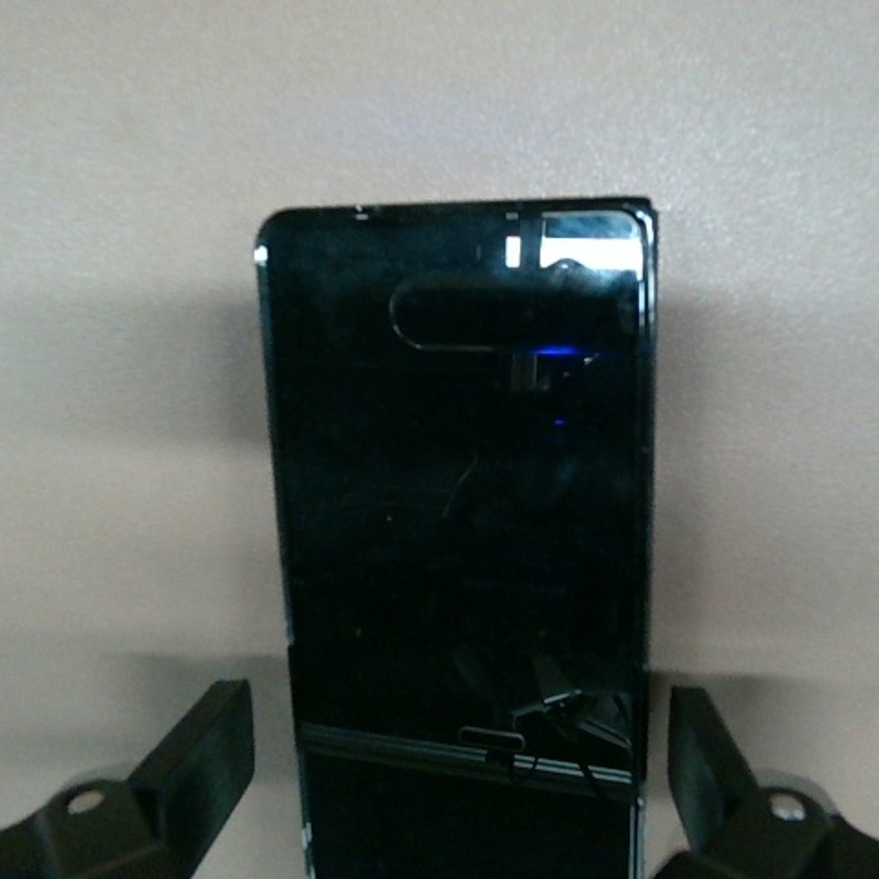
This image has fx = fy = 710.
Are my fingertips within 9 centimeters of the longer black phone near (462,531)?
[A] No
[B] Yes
[B] Yes
